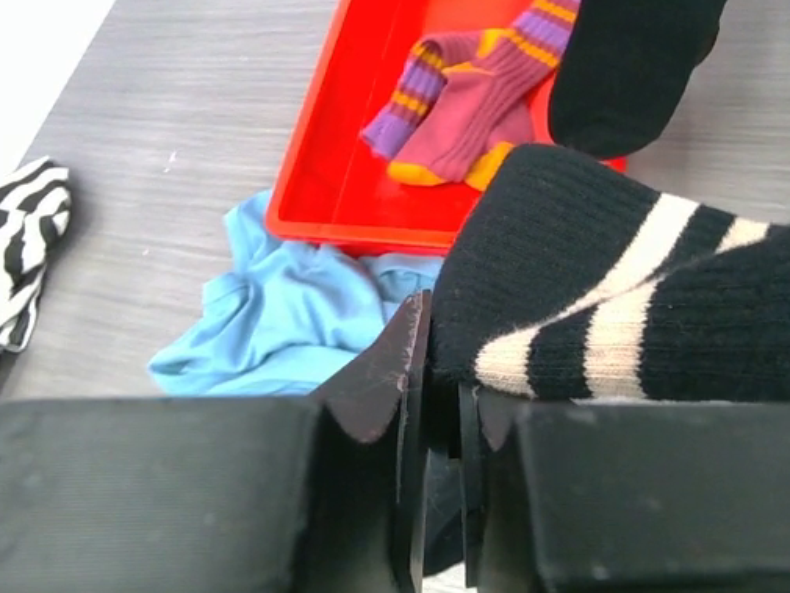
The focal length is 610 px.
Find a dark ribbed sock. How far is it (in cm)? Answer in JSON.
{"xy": [709, 305], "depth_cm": 9.0}
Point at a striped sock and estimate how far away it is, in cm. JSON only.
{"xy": [434, 53], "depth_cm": 59.2}
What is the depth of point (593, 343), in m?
0.095
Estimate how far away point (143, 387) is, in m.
0.578
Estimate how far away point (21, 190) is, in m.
0.688
